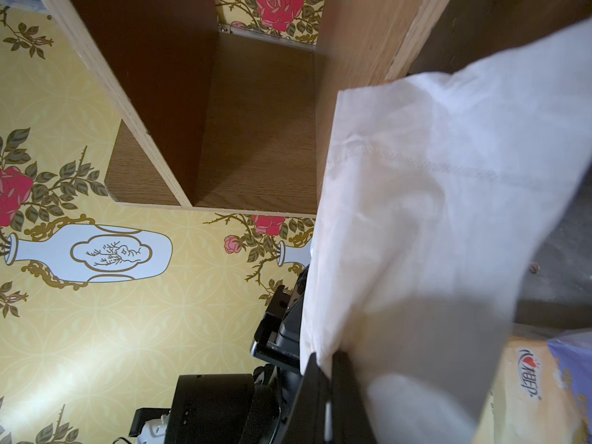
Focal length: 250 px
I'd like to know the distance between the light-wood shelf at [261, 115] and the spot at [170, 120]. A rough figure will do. ~6 in
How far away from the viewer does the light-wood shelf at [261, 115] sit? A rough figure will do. ~14 in
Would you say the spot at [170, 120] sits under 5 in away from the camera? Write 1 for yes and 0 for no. 0
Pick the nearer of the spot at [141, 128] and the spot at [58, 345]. the spot at [141, 128]
